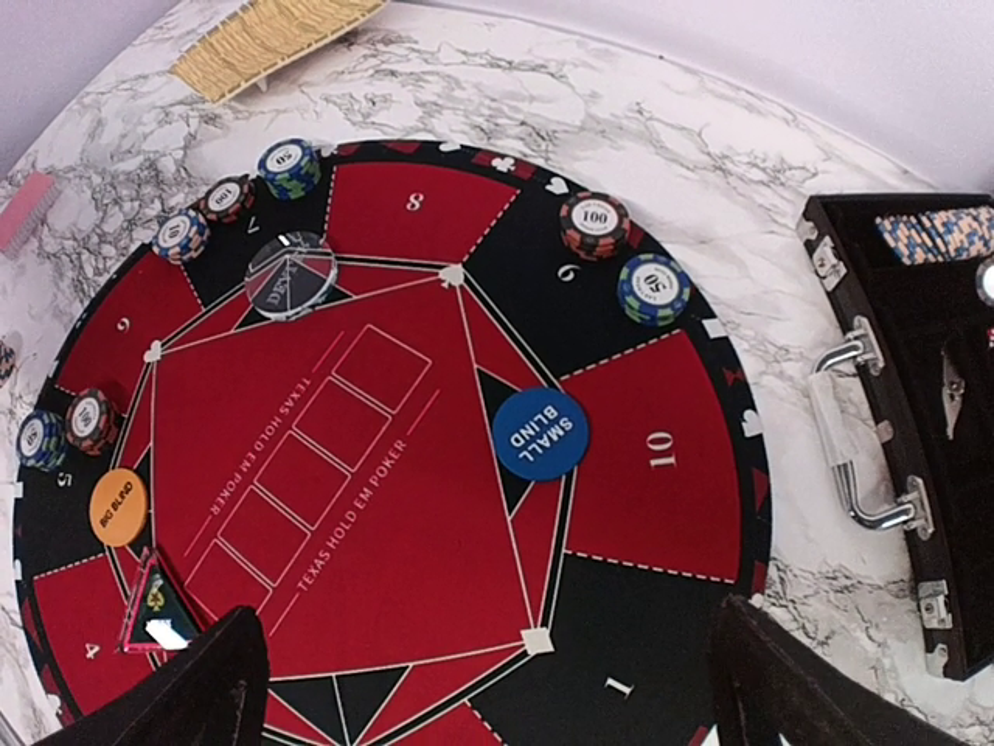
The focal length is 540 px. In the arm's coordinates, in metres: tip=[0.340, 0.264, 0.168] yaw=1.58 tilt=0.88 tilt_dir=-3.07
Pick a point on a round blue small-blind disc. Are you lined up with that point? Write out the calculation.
Round blue small-blind disc: pixel (539, 434)
Spot straight below the gripper: (513, 615)
Gap right in the image ≈ 0.016 m
Gap up in the image ≈ 0.088 m
Image right, in the arm's axes = (cos(yaw), sin(yaw)) = (cos(1.58), sin(1.58)) = (-0.009, 1.000)
Image up, in the arm's axes = (-sin(yaw), cos(yaw)) = (-1.000, -0.009)
Move = gap right * image right + gap up * image up = 0.016 * (-0.009, 1.000) + 0.088 * (-1.000, -0.009) = (-0.088, 0.015) m
Goal = tip + move = (0.340, 0.264) + (-0.088, 0.015) = (0.252, 0.279) m
Distance to move = sqrt((-0.088)^2 + 0.015^2) = 0.089 m
Lined up (within 0.02 m)? 0.089 >= 0.02, so no
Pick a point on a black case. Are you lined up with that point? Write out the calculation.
Black case: pixel (923, 310)
Spot straight below the gripper: (513, 615)
Gap right in the image ≈ 0.268 m
Gap up in the image ≈ 0.146 m
Image right, in the arm's axes = (cos(yaw), sin(yaw)) = (cos(1.58), sin(1.58)) = (-0.009, 1.000)
Image up, in the arm's axes = (-sin(yaw), cos(yaw)) = (-1.000, -0.009)
Move = gap right * image right + gap up * image up = 0.268 * (-0.009, 1.000) + 0.146 * (-1.000, -0.009) = (-0.148, 0.267) m
Goal = tip + move = (0.340, 0.264) + (-0.148, 0.267) = (0.192, 0.531) m
Distance to move = sqrt((-0.148)^2 + 0.267^2) = 0.305 m
Lined up (within 0.02 m)? 0.305 >= 0.02, so no
